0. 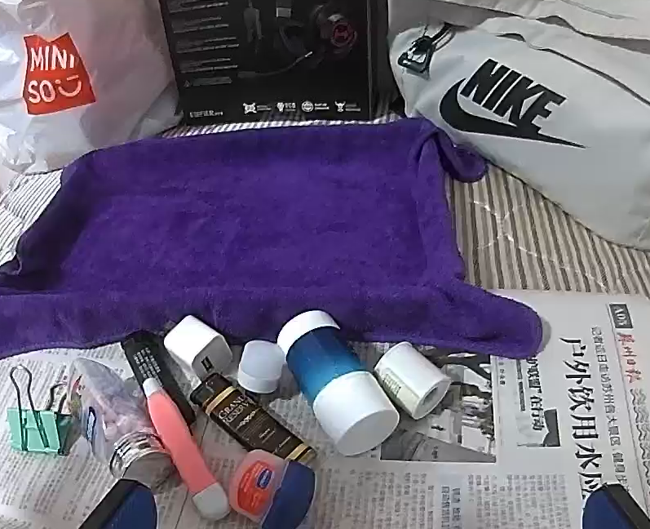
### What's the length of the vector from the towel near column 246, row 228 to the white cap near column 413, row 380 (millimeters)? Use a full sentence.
In the real scene, the towel near column 246, row 228 and the white cap near column 413, row 380 are separated by 197 mm, point to point.

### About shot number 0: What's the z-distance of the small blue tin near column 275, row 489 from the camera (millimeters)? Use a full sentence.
The small blue tin near column 275, row 489 appears at a camera distance of 210 mm.

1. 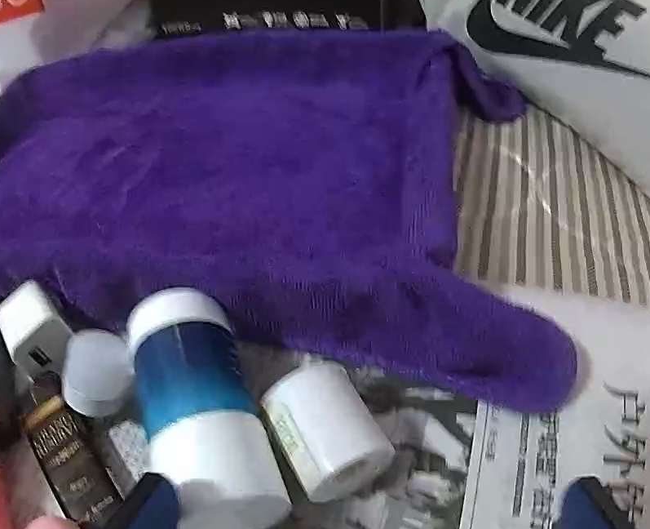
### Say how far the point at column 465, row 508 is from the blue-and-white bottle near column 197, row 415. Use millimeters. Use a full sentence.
Taking depth into account, the point at column 465, row 508 and the blue-and-white bottle near column 197, row 415 are 83 mm apart.

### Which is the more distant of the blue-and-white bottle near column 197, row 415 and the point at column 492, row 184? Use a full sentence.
In this photo, of the blue-and-white bottle near column 197, row 415 and the point at column 492, row 184, the more distant one is the point at column 492, row 184.

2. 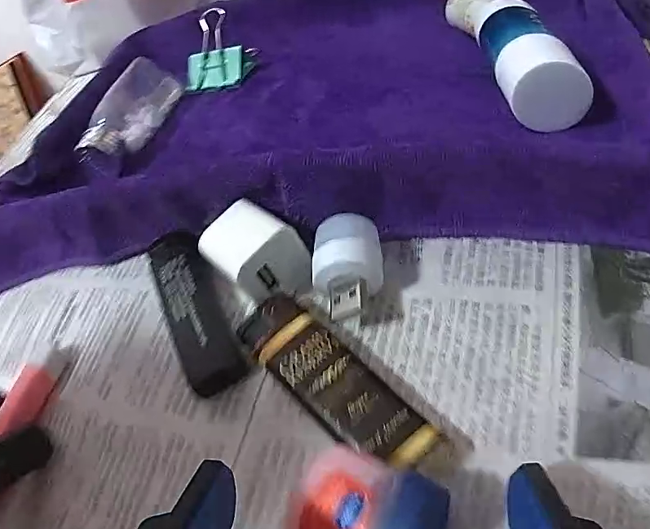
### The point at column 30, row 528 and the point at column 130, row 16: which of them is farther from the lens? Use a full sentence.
Of the pair the point at column 30, row 528 and the point at column 130, row 16, the one farther out is the point at column 130, row 16.

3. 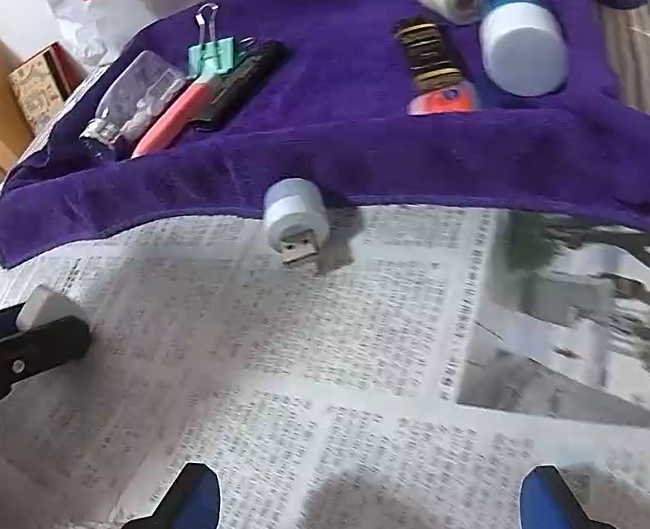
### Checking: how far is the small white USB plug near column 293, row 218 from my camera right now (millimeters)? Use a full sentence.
The scene depth at the small white USB plug near column 293, row 218 is 180 mm.

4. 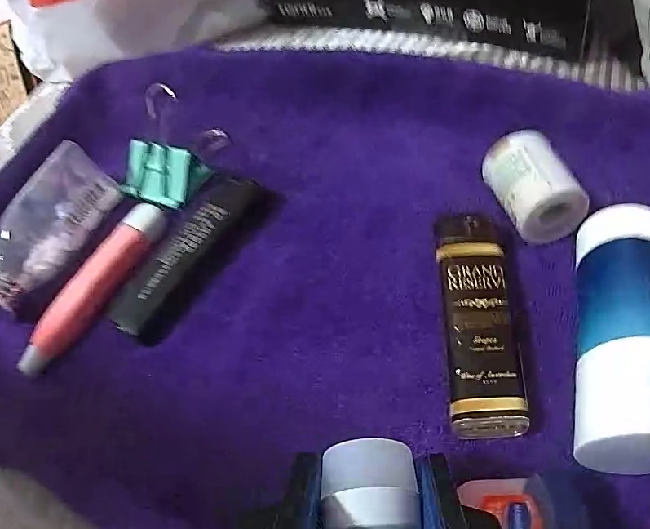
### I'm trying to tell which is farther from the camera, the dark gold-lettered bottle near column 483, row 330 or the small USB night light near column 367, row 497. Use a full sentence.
Comparing how far the dark gold-lettered bottle near column 483, row 330 and the small USB night light near column 367, row 497 are from the camera, the farther is the dark gold-lettered bottle.

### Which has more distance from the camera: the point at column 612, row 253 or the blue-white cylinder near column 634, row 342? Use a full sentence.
Between the point at column 612, row 253 and the blue-white cylinder near column 634, row 342, the one that lies farther from the camera is the point at column 612, row 253.

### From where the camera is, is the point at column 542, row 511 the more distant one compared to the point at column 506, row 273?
Nope.

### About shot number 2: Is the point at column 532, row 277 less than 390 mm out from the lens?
Yep.

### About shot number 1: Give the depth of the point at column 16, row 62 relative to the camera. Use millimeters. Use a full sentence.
The distance from the camera to the point at column 16, row 62 is 385 mm.

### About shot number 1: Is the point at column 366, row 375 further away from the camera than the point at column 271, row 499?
Yep.

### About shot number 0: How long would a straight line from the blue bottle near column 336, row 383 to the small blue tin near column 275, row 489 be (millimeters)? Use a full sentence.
The direct distance between the blue bottle near column 336, row 383 and the small blue tin near column 275, row 489 works out to 59 mm.

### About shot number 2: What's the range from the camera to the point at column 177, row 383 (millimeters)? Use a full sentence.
Looking through the camera, the point at column 177, row 383 is about 171 mm away.

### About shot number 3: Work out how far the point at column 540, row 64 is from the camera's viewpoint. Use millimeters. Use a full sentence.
The distance from the camera to the point at column 540, row 64 is 184 mm.

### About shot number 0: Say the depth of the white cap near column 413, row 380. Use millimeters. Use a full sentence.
The white cap near column 413, row 380 is at a depth of 245 mm.

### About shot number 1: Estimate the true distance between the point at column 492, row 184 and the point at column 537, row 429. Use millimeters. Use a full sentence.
The distance separating the point at column 492, row 184 and the point at column 537, row 429 is roughly 134 mm.

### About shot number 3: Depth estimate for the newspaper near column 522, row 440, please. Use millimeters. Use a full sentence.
Along the camera's viewing axis, the newspaper near column 522, row 440 is 120 mm out.

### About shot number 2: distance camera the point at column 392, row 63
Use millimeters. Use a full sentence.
Looking through the camera, the point at column 392, row 63 is about 261 mm away.

